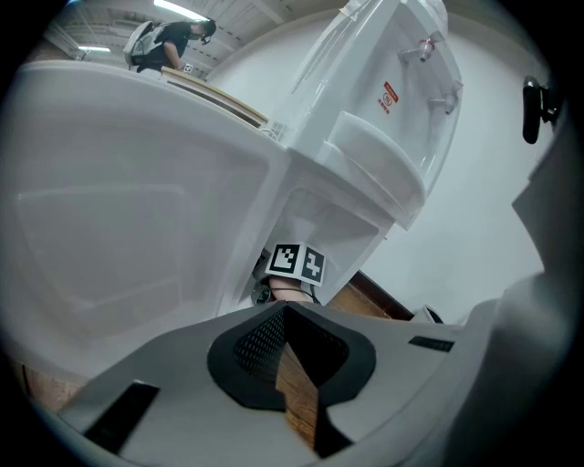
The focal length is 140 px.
Tell me the distance from the viewpoint to the spot at (x=260, y=210). I need it in centimeters. Just the number.
Answer: 14
How far is the spot at (x=260, y=210) away from the spot at (x=335, y=222)? I need it in centimeters. Just the number.
Answer: 29
How far away does the spot at (x=203, y=225) sit from the point where this was shot? I need it in centimeters. Just the number.
Answer: 12
Of the two, the spot at (x=335, y=222) and the spot at (x=349, y=184), which one is farther back?
Answer: spot at (x=335, y=222)
Can you measure the spot at (x=203, y=225) to the spot at (x=349, y=184)? I need it in centimeters. Just the number.
Answer: 16
Distance from camera to the spot at (x=319, y=139): does it exceed 20 cm?
Answer: No.
Could you work out the distance between the spot at (x=312, y=119) and the spot at (x=195, y=184)? I need it in centimeters. Just the number.
Answer: 11
